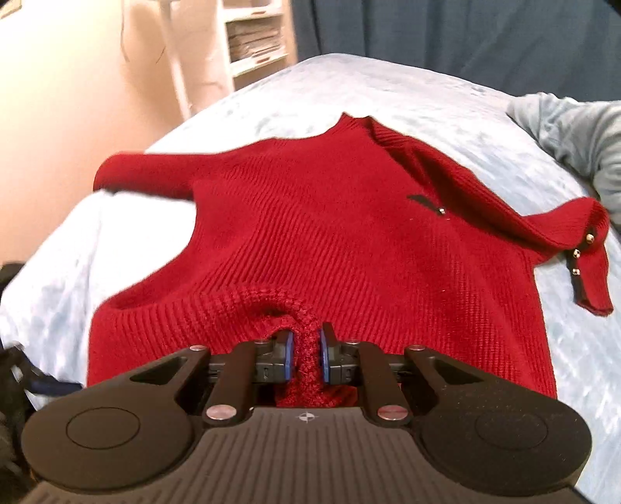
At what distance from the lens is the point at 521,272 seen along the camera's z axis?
248 millimetres

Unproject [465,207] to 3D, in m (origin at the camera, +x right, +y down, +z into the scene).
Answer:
(0.183, -0.062, 0.306)

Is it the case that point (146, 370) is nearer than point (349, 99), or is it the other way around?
point (146, 370)

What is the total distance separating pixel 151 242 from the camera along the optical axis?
0.304 meters

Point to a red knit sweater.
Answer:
(349, 240)

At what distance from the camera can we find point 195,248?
26.7 centimetres

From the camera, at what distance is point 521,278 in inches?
9.56

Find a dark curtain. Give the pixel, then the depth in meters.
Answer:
[465,35], 0.811 meters

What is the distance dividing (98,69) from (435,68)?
1.347 metres

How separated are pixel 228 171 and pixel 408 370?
1.057 ft

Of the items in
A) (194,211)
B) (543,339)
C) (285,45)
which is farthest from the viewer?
(285,45)

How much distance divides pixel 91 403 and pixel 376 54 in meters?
1.455

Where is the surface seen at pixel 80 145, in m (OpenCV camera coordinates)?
(-0.773, -0.386, 0.691)

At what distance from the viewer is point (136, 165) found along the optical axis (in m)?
0.379

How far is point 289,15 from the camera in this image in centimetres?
104.2

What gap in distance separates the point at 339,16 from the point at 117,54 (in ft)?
3.108

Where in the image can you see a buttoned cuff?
[582, 248]

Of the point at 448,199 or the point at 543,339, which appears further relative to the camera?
the point at 448,199

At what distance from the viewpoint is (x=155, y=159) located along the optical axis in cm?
37.8

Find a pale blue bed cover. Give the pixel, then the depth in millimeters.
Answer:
(427,101), 691 millimeters

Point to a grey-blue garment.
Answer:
[574,131]

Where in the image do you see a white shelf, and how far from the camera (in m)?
(252,35), 0.957 m

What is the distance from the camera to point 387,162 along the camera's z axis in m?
0.349
